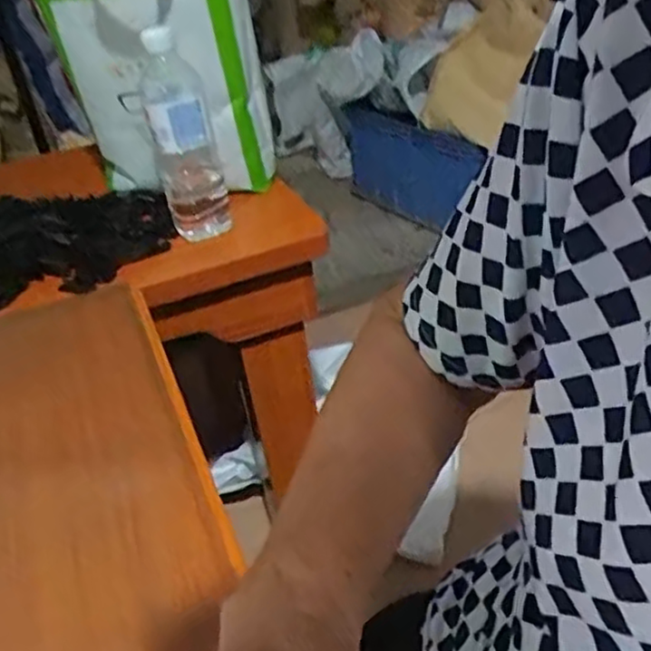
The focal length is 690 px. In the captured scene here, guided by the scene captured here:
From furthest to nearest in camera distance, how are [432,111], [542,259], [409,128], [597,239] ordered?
1. [409,128]
2. [432,111]
3. [542,259]
4. [597,239]

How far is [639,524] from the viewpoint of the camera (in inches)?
9.37

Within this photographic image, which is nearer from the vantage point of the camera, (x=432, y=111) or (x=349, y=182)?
(x=432, y=111)

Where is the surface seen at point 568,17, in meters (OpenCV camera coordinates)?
(0.089, -0.113, 0.254)

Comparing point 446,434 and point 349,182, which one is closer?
point 446,434

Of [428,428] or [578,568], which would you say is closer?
[578,568]

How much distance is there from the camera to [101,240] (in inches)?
30.90

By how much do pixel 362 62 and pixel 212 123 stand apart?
1679 mm

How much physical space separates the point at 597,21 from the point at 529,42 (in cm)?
204.5

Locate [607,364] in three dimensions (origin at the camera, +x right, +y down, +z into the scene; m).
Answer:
(0.110, 0.015, 0.269)

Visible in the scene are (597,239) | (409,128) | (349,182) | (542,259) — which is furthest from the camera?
(349,182)

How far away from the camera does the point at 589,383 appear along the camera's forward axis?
0.908 feet

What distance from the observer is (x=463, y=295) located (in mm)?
331

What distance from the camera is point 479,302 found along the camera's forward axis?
32.9 cm

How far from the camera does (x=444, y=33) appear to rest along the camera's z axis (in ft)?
8.873

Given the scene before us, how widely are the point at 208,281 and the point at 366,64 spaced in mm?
1777

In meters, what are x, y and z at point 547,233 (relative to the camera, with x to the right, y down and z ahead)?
(0.090, -0.037, 0.282)

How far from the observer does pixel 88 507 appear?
44.9cm

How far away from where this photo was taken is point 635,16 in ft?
0.745

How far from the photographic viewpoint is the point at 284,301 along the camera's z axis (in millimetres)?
781

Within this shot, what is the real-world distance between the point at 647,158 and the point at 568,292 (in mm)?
64

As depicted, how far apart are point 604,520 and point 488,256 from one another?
0.403 ft

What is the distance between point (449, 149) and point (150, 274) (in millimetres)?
1511
